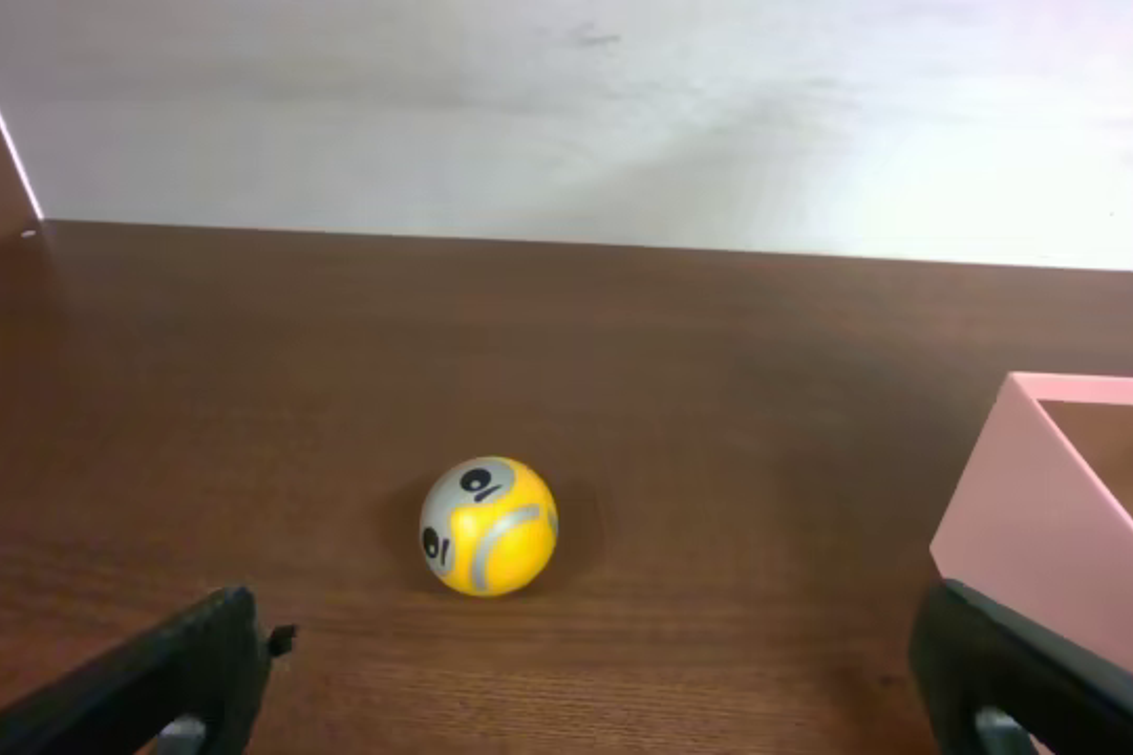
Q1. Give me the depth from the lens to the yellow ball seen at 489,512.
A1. 27.4 centimetres from the camera.

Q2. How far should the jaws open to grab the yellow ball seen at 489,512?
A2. I'd estimate 5.7 centimetres.

